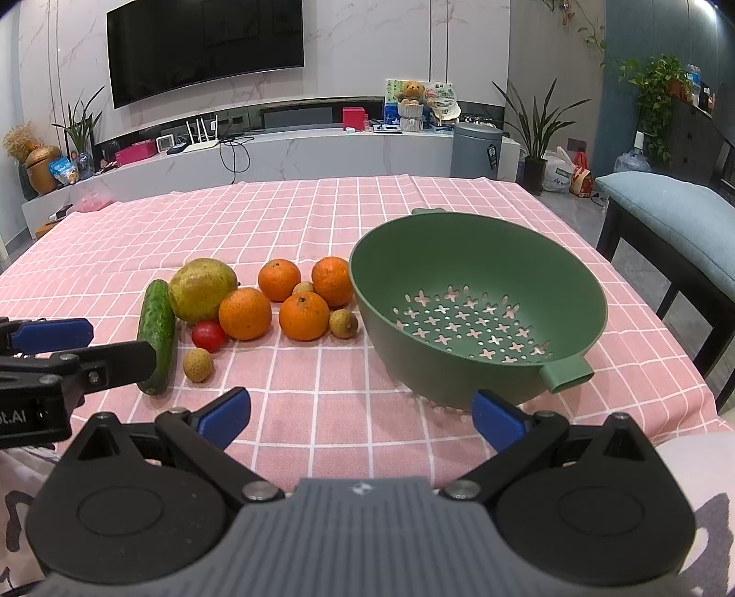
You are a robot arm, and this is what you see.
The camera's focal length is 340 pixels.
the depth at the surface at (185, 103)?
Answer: About 1.64 m.
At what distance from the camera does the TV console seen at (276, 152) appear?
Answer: About 1.69 m.
